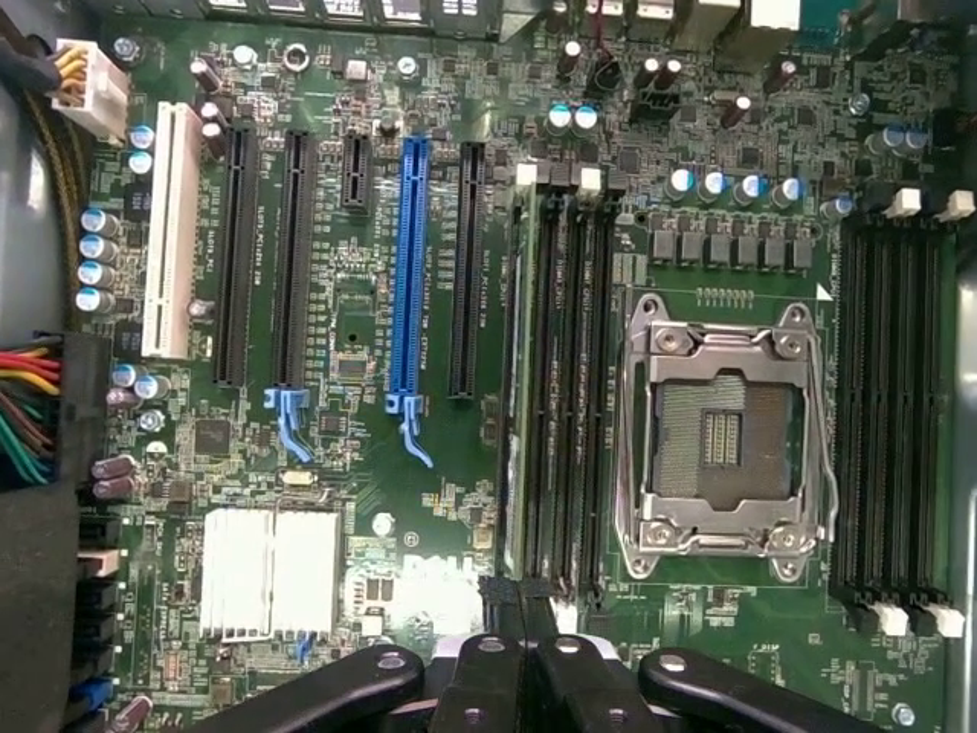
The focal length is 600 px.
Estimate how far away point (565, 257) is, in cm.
22.0
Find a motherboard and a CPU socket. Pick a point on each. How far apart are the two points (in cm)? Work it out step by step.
Motherboard: at (554, 304), depth ≈ 22.0 cm
CPU socket: at (721, 442), depth ≈ 22.0 cm
Offset across the image ≈ 7.9 cm
Depth offset = 22.0 - 22.0 = 0.0 cm
Straight-line distance = sqrt(offset across the image^2 + depth offset^2) = sqrt(7.9^2 + 0.0^2) = 7.9 cm
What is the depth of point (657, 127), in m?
0.23
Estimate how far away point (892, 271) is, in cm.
22.6
